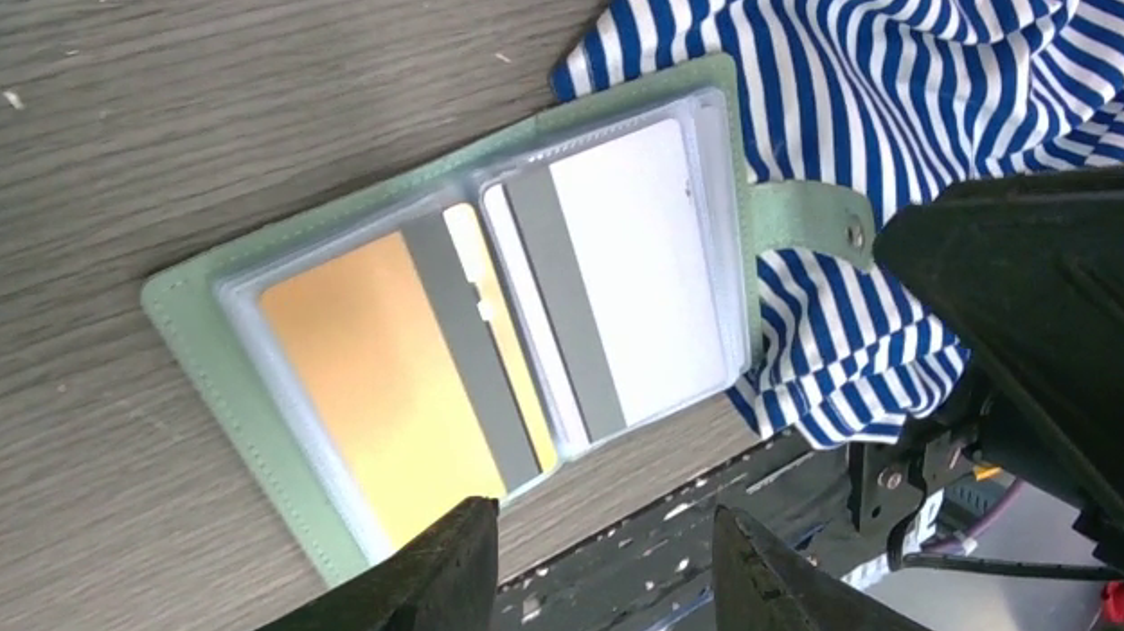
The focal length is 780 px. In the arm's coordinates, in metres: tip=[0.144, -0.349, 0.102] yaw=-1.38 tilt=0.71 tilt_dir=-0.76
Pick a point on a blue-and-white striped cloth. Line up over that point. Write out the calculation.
Blue-and-white striped cloth: at (919, 88)
Going straight down, the gripper lands at: (444, 386)
Offset right in the picture ≈ 0.168 m
Offset up in the picture ≈ 0.065 m
Picture right, in the arm's axes = (cos(yaw), sin(yaw)) = (cos(-1.38), sin(-1.38)) = (0.190, -0.982)
Picture up, in the arm's axes = (-sin(yaw), cos(yaw)) = (0.982, 0.190)
Move = offset right × picture right + offset up × picture up = 0.168 × (0.190, -0.982) + 0.065 × (0.982, 0.190) = (0.096, -0.153) m
Target = tip + move = (0.144, -0.349) + (0.096, -0.153) = (0.240, -0.502) m
Distance to move = √(0.096² + (-0.153)²) = 0.181 m
Lined up before the move (within 0.02 m)? 0.181 ≥ 0.02, so no
